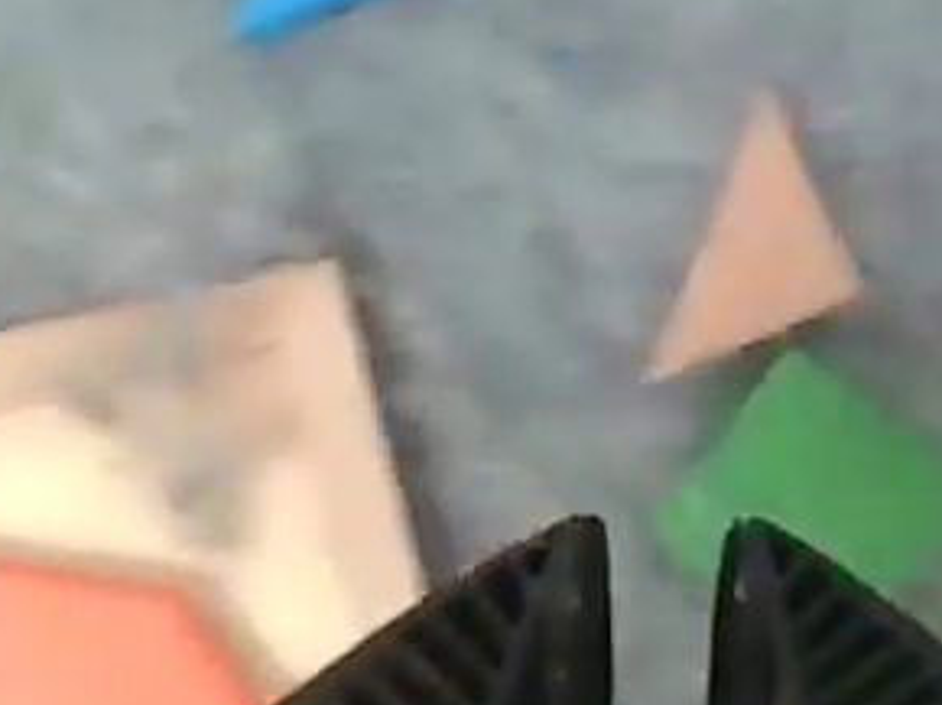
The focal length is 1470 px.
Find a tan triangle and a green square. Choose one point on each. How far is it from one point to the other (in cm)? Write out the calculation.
Tan triangle: at (755, 248), depth ≈ 22.3 cm
Green square: at (820, 472), depth ≈ 22.1 cm
Offset in the image plane ≈ 3.5 cm
Depth offset = 22.3 - 22.1 = 0.2 cm
Straight-line distance = √(offset in the image plane² + depth offset²) = √(3.5² + 0.2²) = 3.5 cm
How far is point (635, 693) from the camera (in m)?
0.225
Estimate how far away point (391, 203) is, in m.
0.228
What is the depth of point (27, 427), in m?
0.215
